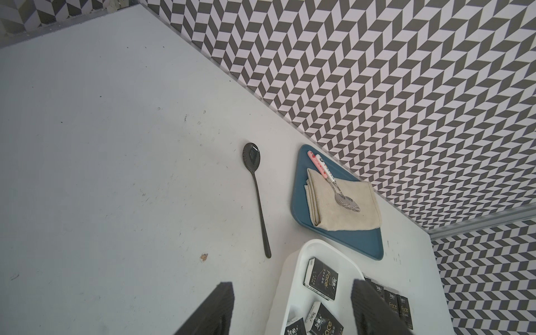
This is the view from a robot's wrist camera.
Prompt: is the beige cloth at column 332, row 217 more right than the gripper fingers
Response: Yes

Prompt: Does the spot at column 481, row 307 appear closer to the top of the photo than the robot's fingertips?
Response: No

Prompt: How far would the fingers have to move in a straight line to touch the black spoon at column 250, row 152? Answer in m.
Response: ~0.313 metres

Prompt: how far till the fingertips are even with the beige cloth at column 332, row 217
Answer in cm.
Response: ~28.7 centimetres

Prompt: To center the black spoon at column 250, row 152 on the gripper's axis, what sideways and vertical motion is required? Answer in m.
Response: 0.061 metres to the left, then 0.048 metres down

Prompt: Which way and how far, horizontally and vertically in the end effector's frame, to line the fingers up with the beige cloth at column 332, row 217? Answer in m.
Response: 0.122 metres to the right, then 0.190 metres down

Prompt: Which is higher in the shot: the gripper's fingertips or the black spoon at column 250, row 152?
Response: The black spoon at column 250, row 152

